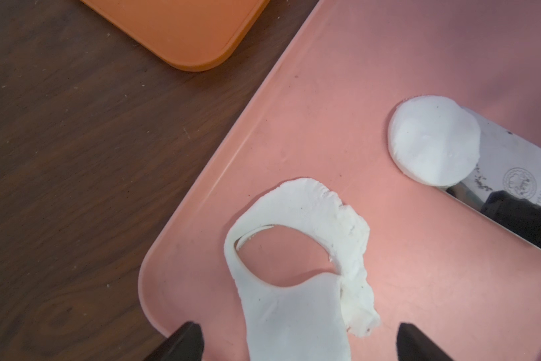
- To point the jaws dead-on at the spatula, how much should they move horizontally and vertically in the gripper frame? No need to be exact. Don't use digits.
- right by seven inches; up by zero inches
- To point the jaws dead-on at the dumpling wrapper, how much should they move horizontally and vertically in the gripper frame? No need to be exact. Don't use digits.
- right by four inches; up by two inches
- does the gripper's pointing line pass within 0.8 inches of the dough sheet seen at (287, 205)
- yes
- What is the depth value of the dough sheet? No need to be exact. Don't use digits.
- six inches
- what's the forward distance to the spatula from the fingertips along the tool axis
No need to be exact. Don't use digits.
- three inches
